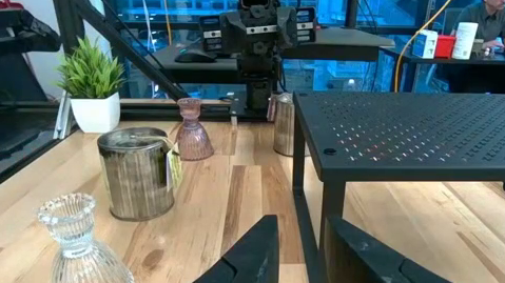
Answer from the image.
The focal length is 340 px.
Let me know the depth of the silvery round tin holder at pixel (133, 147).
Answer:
36.7 cm.
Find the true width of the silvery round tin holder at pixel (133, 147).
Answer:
6.8 cm.
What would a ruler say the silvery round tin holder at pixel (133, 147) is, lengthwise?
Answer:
11.0 cm.
